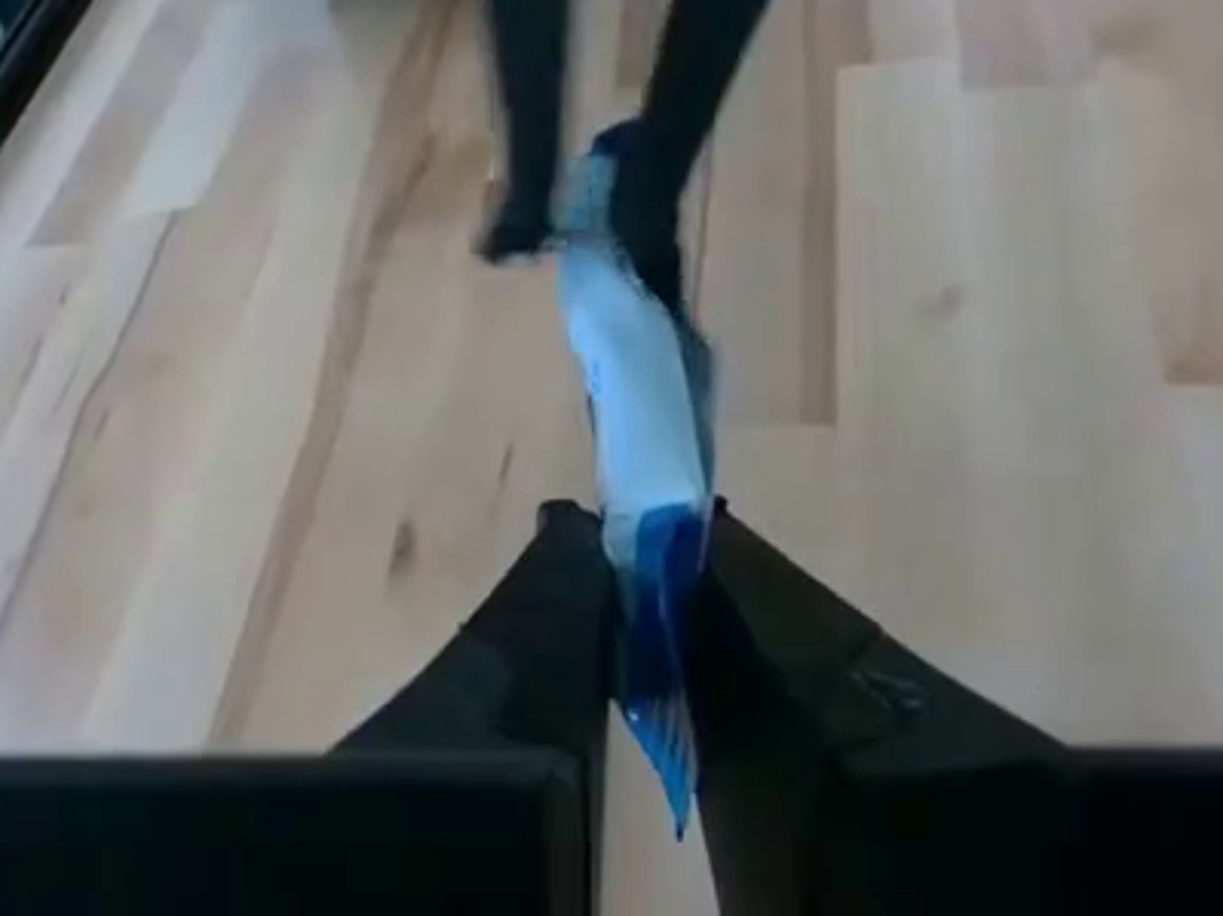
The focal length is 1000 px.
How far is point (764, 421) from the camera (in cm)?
29.6
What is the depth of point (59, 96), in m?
0.506
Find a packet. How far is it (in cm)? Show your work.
Position in the image: (639, 439)
Edges: (600, 497), (709, 480)
Size in pixels = √((709 - 600)² + (497 - 480)²) = 110 px
Actual size ≈ 1.1 cm
Distance from the camera = focal length × actual size / size in pixels = 1000 × 1.1 / 110 = 10.0 cm
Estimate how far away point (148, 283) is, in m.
0.406
